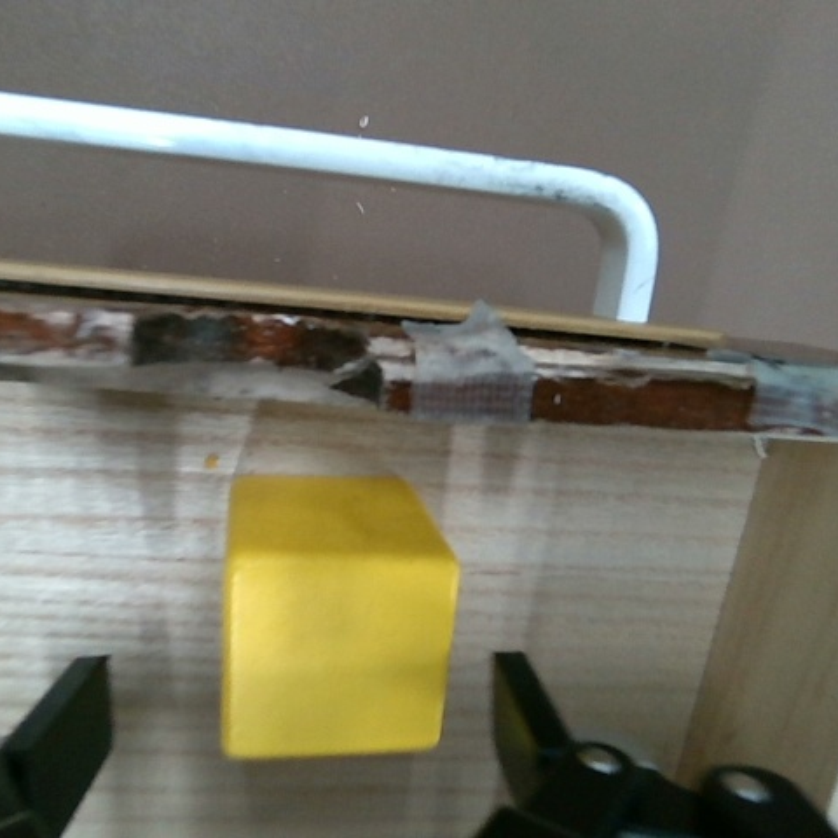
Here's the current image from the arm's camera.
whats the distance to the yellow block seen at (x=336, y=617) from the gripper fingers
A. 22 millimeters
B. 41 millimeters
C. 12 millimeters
B.
